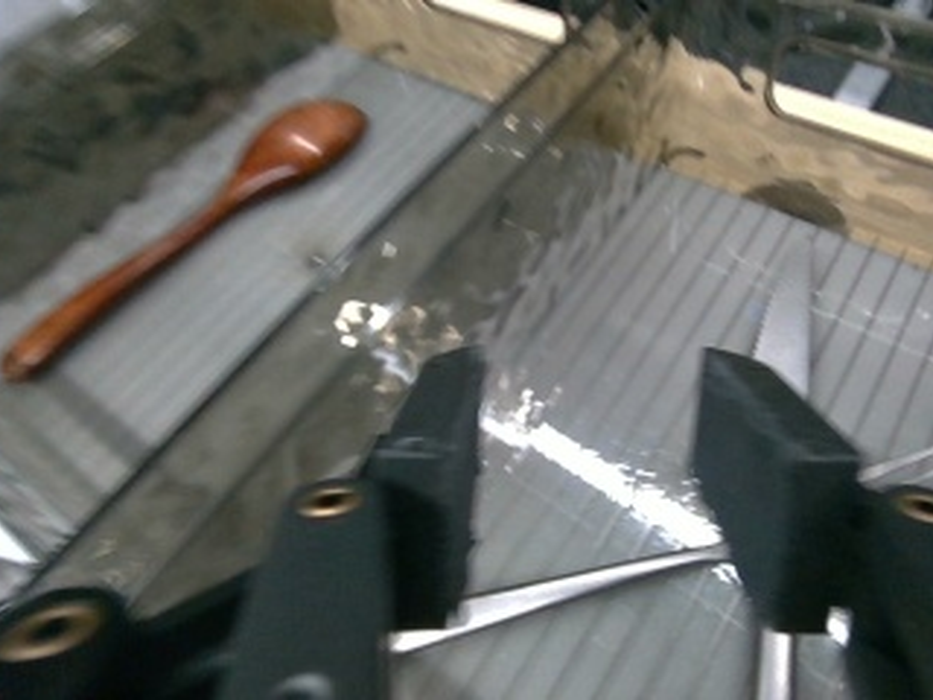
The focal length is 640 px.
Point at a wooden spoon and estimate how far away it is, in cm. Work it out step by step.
Pixel: (185, 231)
Edges: (6, 350), (351, 106)
Size in pixels = √((351 − 6)² + (350 − 106)²) = 423 px
True size ≈ 17.1 cm
Distance from the camera = focal length × true size / size in pixels = 640 × 17.1 / 423 = 25.9 cm
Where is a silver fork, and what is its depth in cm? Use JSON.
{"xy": [893, 468], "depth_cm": 19.2}
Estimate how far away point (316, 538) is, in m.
0.064
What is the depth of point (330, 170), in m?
0.286
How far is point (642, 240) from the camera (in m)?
0.247
